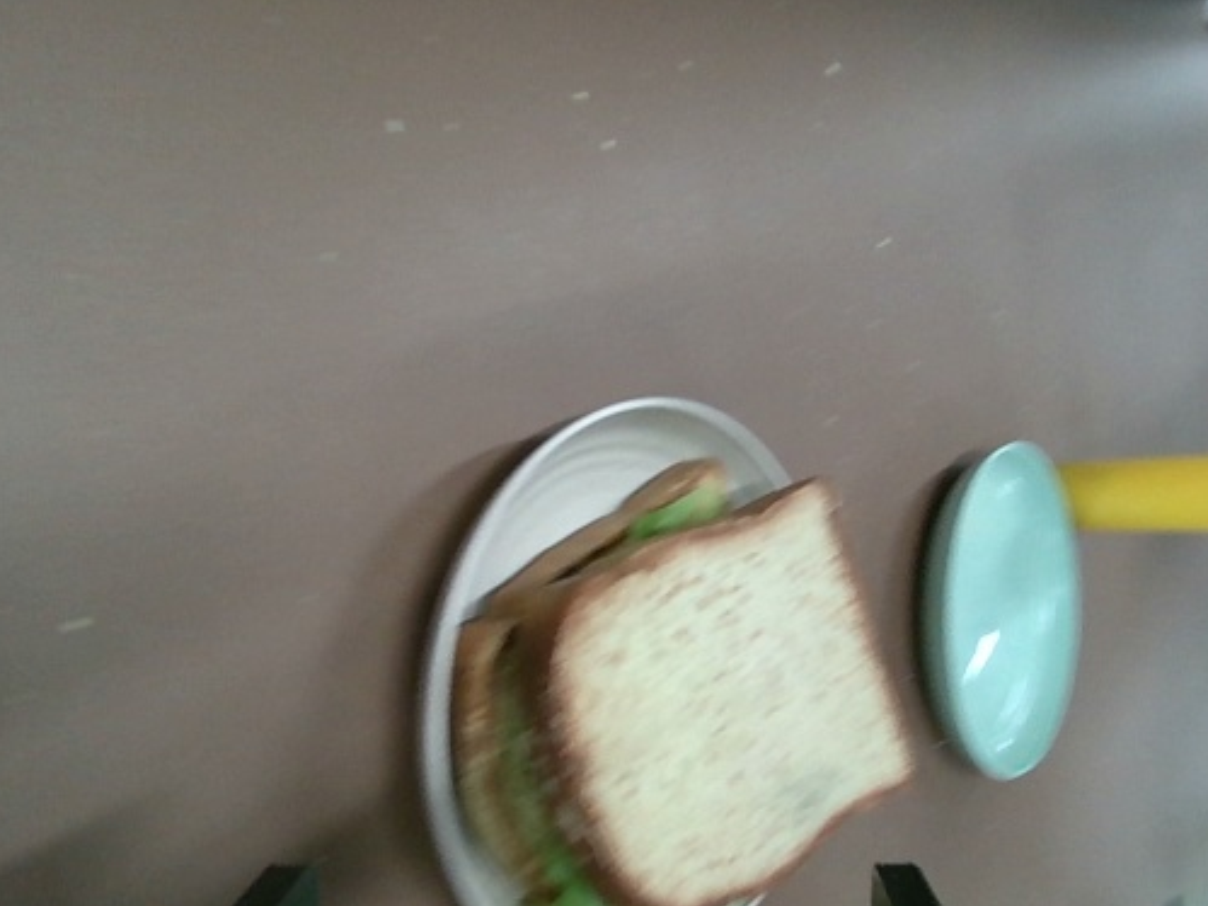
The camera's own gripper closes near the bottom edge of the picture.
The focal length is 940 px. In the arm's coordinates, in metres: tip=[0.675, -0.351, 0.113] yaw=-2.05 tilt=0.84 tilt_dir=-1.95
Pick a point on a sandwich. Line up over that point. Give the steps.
Sandwich: at (686, 725)
Going straight down, the gripper lands at: (269, 764)
Error right in the picture ≈ 0.095 m
Error up in the picture ≈ 0.003 m
Picture right, in the arm's axes = (cos(yaw), sin(yaw)) = (cos(-2.05), sin(-2.05)) = (-0.461, -0.887)
Picture up, in the arm's axes = (-sin(yaw), cos(yaw)) = (0.887, -0.461)
Move = error right × picture right + error up × picture up = 0.095 × (-0.461, -0.887) + 0.003 × (0.887, -0.461) = (-0.041, -0.086) m
Goal = tip + move = (0.675, -0.351) + (-0.041, -0.086) = (0.634, -0.437) m
Length of the move = √((-0.041)² + (-0.086)²) = 0.095 m
Already lined up (within 0.02 m)? 0.095 ≥ 0.02, so no
